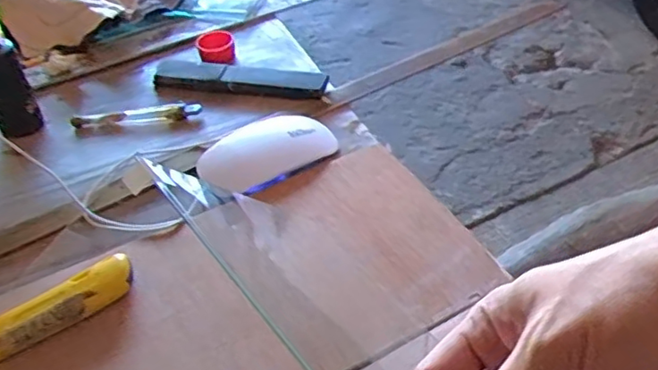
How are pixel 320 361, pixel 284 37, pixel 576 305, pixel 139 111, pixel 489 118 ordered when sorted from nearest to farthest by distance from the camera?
1. pixel 576 305
2. pixel 320 361
3. pixel 139 111
4. pixel 284 37
5. pixel 489 118

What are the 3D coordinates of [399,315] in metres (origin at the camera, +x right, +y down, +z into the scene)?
(0.049, 0.090, 0.430)

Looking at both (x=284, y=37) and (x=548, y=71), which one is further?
(x=548, y=71)

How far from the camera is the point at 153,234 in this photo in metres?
0.495

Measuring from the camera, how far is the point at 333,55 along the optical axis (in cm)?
210.0

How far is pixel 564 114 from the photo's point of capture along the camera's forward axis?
5.879 ft

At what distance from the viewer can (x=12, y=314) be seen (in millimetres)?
426

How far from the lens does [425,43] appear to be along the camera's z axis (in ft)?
6.920

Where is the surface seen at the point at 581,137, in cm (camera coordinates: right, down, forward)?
(69.3, -13.1, 169.9)

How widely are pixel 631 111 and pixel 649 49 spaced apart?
1.184 feet

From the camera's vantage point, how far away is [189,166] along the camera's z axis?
550 millimetres

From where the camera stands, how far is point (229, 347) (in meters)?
0.417

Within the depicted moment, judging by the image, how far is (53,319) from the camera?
1.402 ft

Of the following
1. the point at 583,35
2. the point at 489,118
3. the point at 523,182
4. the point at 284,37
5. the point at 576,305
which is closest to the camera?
the point at 576,305

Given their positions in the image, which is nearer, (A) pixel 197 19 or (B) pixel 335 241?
(B) pixel 335 241

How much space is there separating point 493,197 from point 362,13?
38.63 inches

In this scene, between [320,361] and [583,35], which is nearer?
[320,361]

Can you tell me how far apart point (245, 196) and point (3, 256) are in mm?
196

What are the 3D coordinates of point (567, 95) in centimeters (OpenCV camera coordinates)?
(71.3, -26.9, 185.4)

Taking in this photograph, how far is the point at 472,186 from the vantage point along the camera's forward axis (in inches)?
63.63

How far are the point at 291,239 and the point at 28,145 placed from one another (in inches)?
11.85

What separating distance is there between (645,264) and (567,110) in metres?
1.722

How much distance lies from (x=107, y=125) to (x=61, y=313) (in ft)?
0.765
